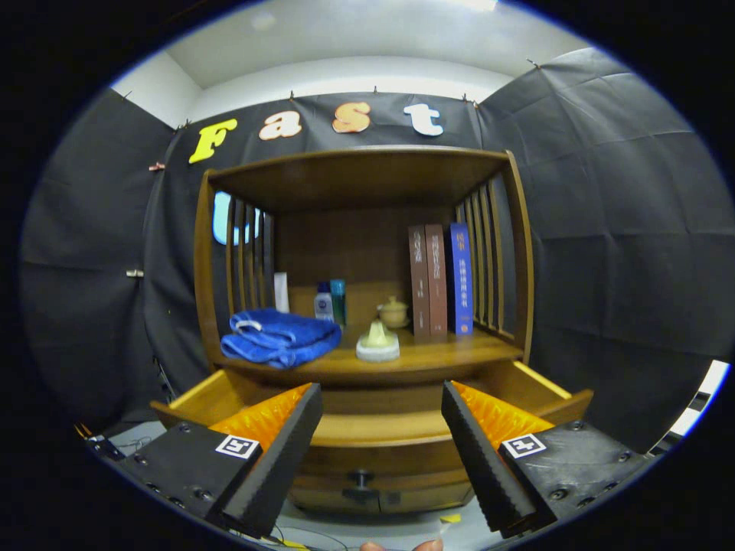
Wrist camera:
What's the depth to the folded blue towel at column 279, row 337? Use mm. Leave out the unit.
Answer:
390
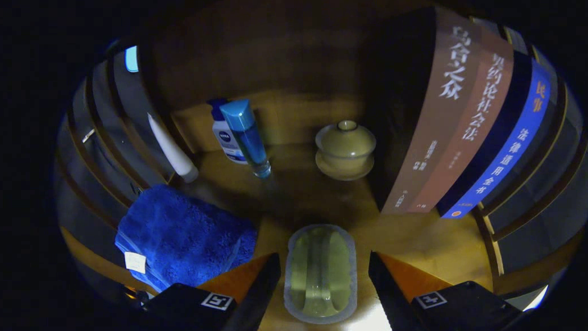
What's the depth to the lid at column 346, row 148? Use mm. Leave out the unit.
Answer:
225
